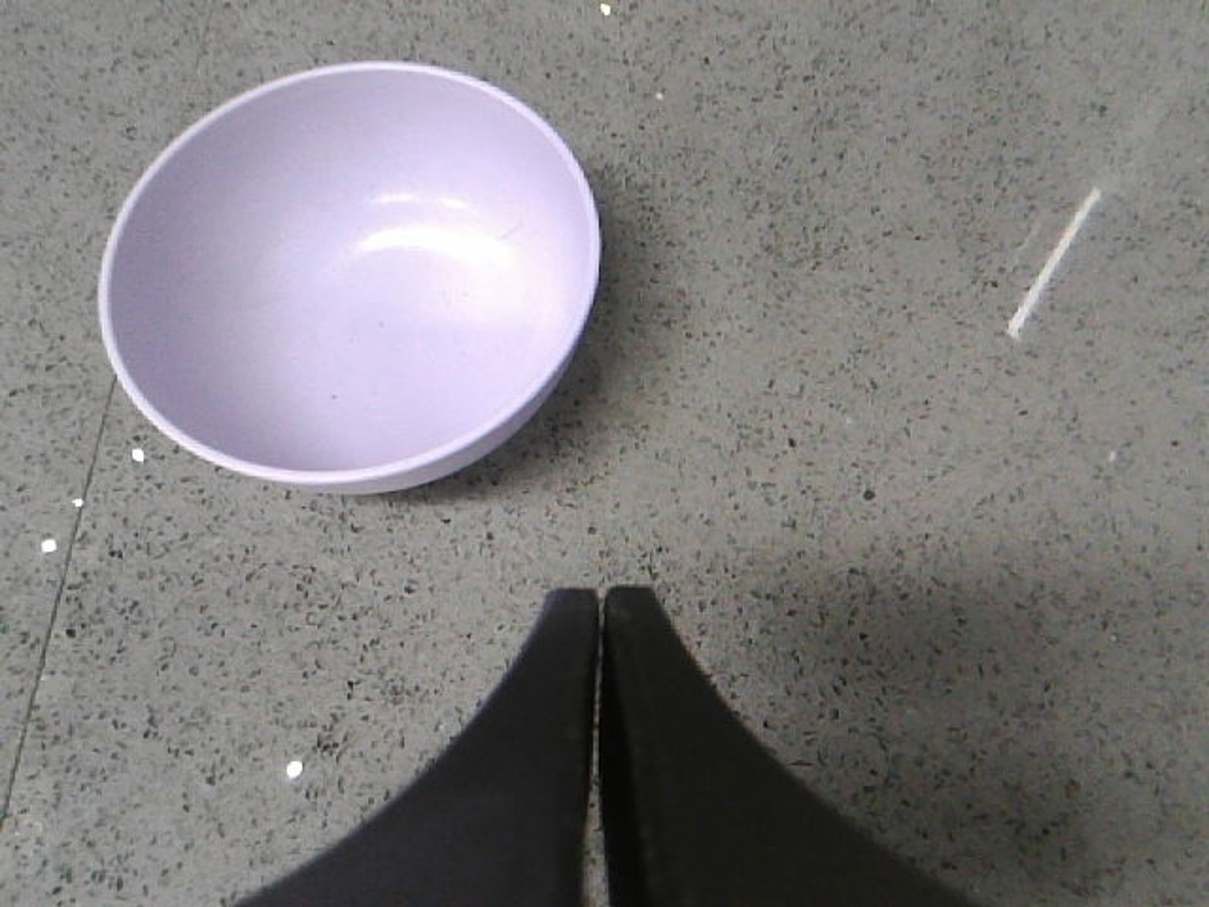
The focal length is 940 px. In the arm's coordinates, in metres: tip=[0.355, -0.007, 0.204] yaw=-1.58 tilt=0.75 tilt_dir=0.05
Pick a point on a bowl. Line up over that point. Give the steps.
Bowl: pixel (350, 269)
Spot straight below the gripper: (619, 729)
Error right in the image ≈ -0.088 m
Error up in the image ≈ 0.141 m
Image right, in the arm's axes = (cos(yaw), sin(yaw)) = (cos(-1.58), sin(-1.58)) = (-0.009, -1.000)
Image up, in the arm's axes = (-sin(yaw), cos(yaw)) = (1.000, -0.009)
Move = error right × image right + error up × image up = -0.088 × (-0.009, -1.000) + 0.141 × (1.000, -0.009) = (0.142, 0.087) m
Goal = tip + move = (0.355, -0.007) + (0.142, 0.087) = (0.497, 0.080) m
Length of the move = √(0.142² + 0.087²) = 0.167 m
Lined up before moving (within 0.02 m)? 0.167 ≥ 0.02, so no
